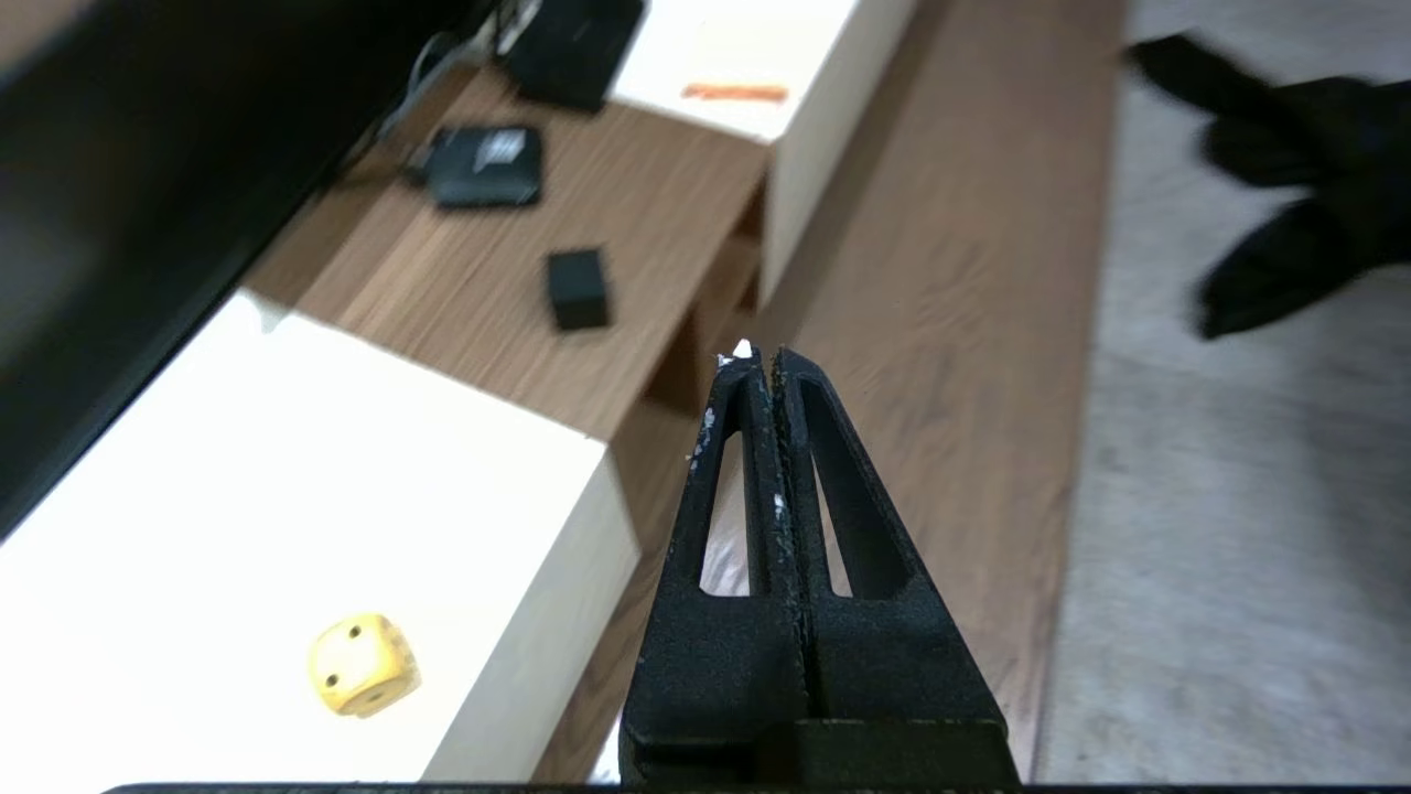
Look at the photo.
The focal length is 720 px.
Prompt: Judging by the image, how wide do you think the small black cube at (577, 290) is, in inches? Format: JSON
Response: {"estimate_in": 1.8}

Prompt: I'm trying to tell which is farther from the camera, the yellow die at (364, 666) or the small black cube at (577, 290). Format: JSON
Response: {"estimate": "small black cube"}

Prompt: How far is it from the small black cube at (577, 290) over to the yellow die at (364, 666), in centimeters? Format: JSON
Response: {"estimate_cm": 28.9}

